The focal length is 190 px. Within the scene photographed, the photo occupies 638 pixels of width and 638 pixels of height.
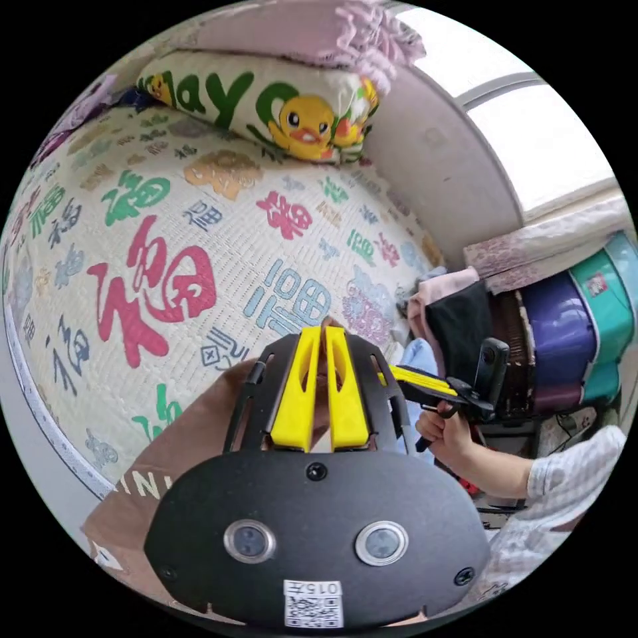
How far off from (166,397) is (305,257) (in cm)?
34.5

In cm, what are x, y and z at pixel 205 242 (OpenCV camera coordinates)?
(-19.7, -14.2, 26.2)

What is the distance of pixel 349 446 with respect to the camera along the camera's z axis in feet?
0.20

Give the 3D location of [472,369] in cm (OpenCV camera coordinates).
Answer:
(43.0, 12.5, 41.6)

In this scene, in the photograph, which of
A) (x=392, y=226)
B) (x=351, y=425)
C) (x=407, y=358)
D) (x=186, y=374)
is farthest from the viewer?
(x=392, y=226)

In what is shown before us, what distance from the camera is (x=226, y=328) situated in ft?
0.85

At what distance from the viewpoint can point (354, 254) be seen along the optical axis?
17.93 inches

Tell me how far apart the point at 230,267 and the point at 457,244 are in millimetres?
1070

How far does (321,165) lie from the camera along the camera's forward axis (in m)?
0.49

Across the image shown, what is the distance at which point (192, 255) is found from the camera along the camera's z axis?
24.7 centimetres

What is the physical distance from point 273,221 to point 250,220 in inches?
1.97

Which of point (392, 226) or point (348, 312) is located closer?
point (348, 312)

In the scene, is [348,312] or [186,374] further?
[348,312]

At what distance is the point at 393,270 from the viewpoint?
0.54 metres

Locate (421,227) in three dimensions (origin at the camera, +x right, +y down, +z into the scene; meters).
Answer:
(0.523, -0.510, 0.810)

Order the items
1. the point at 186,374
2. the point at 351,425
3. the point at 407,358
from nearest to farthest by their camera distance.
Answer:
the point at 351,425
the point at 186,374
the point at 407,358

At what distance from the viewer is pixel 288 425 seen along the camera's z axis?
6.5 cm

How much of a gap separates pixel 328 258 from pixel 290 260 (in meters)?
0.10

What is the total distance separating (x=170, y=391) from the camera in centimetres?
19.7

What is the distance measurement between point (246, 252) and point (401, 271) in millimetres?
484

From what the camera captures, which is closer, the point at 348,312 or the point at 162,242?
the point at 162,242

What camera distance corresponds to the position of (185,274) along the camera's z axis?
0.780ft

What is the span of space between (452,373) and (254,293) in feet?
1.62
